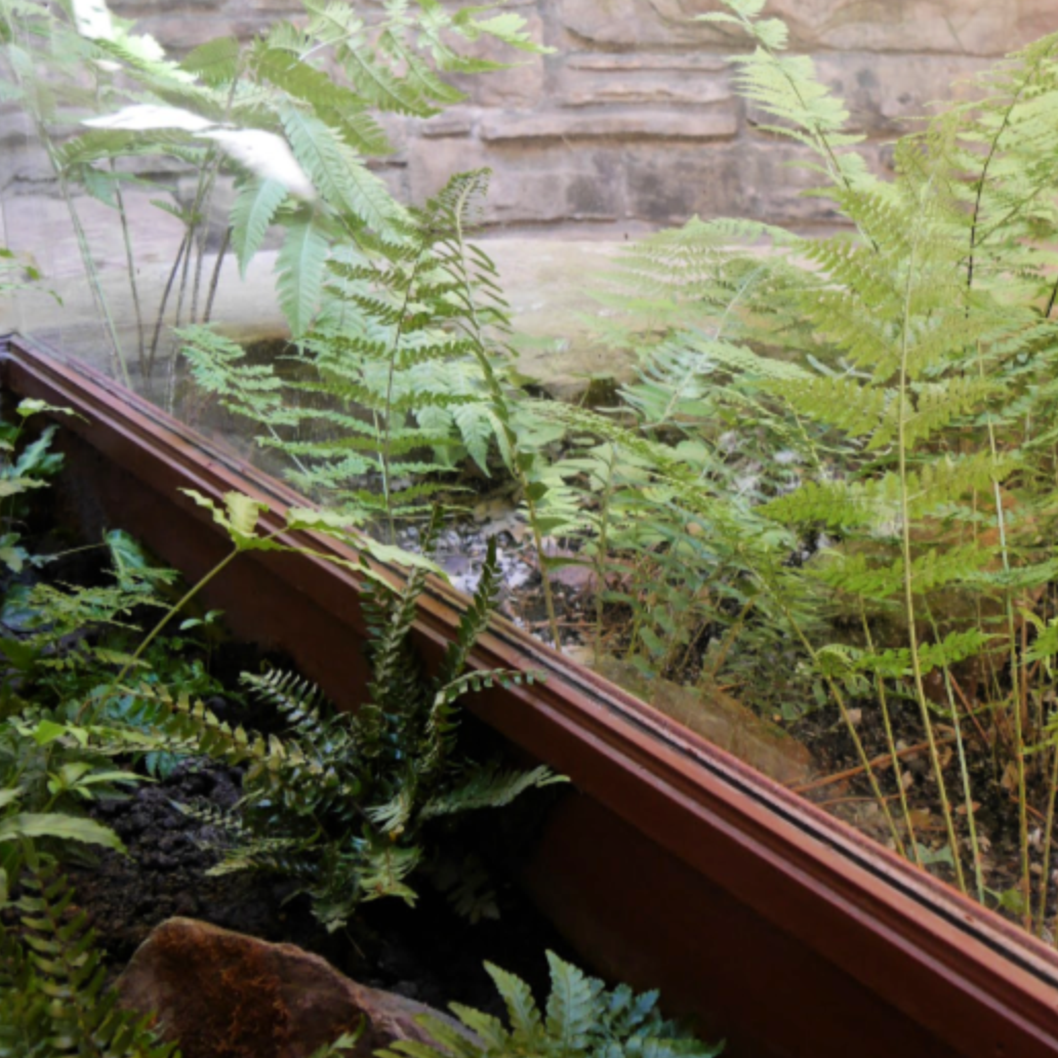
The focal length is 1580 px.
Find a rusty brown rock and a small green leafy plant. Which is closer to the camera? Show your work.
Rusty brown rock: at (255, 1007), depth ≈ 106.3 cm
Small green leafy plant: at (359, 765), depth ≈ 127.1 cm
Comparison: 106.3 < 127.1
Closer to the camera: rusty brown rock
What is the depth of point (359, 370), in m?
1.48
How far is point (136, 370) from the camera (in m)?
1.80
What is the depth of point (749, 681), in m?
1.27
